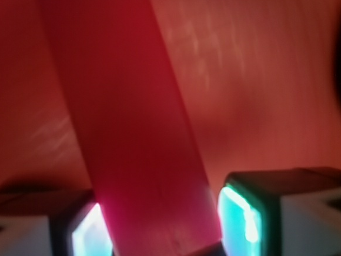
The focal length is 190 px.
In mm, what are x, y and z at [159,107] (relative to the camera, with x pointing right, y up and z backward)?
(-4, 7, -71)

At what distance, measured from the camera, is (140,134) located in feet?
0.232

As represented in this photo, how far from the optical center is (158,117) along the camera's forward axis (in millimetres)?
71

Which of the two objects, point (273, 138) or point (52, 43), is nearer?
point (52, 43)

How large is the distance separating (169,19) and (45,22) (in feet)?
0.164

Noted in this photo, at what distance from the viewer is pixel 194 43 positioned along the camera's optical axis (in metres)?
0.082

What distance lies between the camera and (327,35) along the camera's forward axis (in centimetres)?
8.3

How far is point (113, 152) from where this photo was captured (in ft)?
0.231

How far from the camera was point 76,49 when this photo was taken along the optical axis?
71mm

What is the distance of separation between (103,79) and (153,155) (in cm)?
3.3

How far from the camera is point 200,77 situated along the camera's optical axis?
0.285 ft

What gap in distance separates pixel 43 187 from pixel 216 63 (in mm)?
109

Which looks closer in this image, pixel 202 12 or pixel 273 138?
pixel 202 12

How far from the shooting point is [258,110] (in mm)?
94

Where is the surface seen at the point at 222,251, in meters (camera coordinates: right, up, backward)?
(0.032, -0.077, -0.117)

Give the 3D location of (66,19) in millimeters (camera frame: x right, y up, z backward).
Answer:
(-40, 42, -72)

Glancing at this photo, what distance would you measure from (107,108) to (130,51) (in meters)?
0.022

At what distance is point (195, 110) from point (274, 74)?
0.039 metres

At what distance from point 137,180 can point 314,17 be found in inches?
4.01

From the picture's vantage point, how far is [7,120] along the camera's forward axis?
0.087 metres
